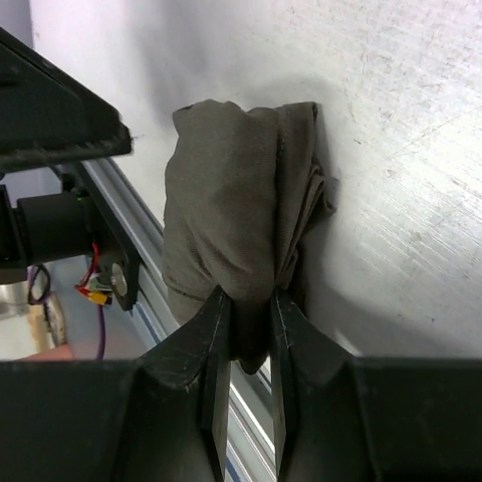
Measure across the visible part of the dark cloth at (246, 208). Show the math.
Real size ≈ 8.8 cm
Endpoints: (243, 366), (249, 111)
Size in pixels = sqrt((249 - 243)^2 + (366 - 111)^2) = 255 px
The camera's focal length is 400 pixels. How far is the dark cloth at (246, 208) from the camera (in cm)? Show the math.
Depth = focal length * real size / size in pixels = 400 * 8.8 / 255 = 13.8 cm
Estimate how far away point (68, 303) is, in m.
0.652
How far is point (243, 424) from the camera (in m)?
0.229
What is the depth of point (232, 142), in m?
0.127
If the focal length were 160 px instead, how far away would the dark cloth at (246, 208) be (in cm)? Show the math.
Depth = focal length * real size / size in pixels = 160 * 8.8 / 255 = 5.5 cm
